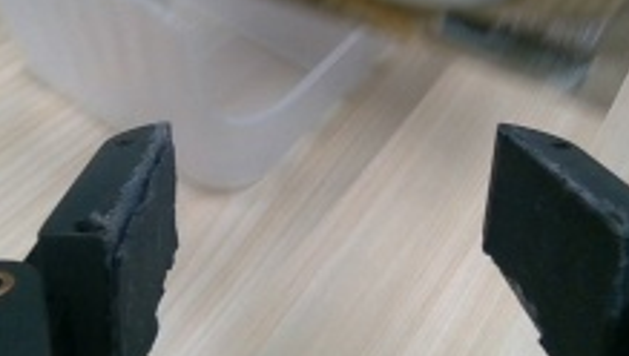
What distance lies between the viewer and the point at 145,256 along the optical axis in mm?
81

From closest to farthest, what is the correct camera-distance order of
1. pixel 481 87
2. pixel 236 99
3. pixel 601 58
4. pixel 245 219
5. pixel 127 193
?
pixel 127 193, pixel 601 58, pixel 245 219, pixel 236 99, pixel 481 87

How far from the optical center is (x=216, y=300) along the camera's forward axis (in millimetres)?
215

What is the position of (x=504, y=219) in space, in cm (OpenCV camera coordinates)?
(2.9, 0.6, 9.9)

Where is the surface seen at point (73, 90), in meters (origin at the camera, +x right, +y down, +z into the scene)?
(-0.099, -0.036, 0.246)

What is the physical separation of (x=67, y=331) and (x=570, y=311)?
0.062 m

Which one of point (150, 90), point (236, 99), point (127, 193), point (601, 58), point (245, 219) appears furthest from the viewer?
point (236, 99)

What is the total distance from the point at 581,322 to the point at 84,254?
0.198 feet

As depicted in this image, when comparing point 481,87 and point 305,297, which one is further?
point 481,87

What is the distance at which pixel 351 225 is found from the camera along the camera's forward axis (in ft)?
0.787

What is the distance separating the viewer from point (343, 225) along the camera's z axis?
9.43 inches

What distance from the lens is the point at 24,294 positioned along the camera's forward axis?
6.3 cm

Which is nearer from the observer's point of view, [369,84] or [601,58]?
[601,58]

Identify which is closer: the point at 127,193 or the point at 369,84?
the point at 127,193

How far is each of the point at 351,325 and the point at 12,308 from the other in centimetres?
16.4

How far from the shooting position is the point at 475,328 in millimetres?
222

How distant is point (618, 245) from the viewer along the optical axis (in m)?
0.073

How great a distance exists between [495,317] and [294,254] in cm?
7.3

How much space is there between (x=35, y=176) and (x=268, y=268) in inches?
3.83

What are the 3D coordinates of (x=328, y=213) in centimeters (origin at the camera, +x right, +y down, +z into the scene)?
(0.5, 1.3, 24.2)

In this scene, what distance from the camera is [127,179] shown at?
0.264ft

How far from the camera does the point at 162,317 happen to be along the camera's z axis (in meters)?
0.208

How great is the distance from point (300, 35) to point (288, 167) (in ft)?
0.210
